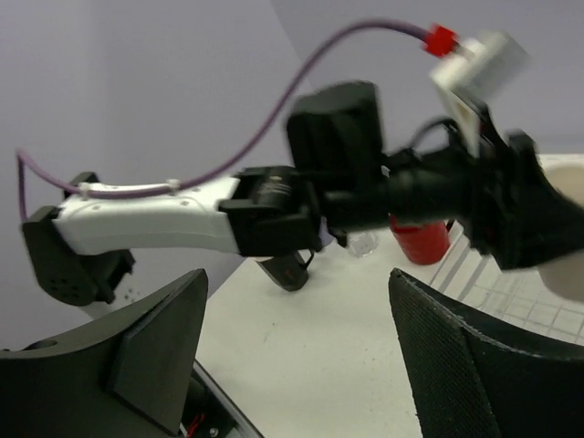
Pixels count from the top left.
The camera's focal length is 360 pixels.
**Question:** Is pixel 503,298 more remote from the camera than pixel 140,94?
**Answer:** nope

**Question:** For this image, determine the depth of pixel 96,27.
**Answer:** ~71.0 cm

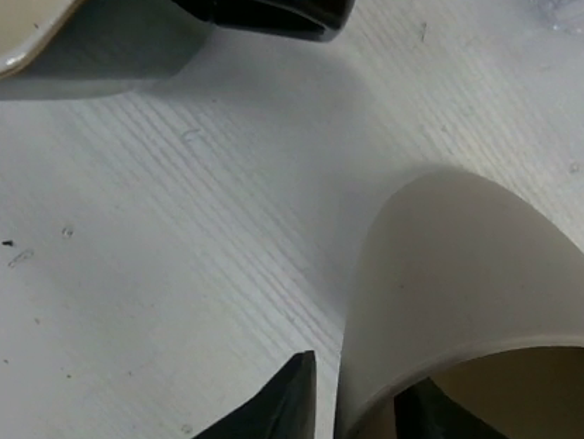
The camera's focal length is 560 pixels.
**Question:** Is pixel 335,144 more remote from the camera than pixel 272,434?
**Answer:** yep

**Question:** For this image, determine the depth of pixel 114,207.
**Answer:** ~21.3 cm

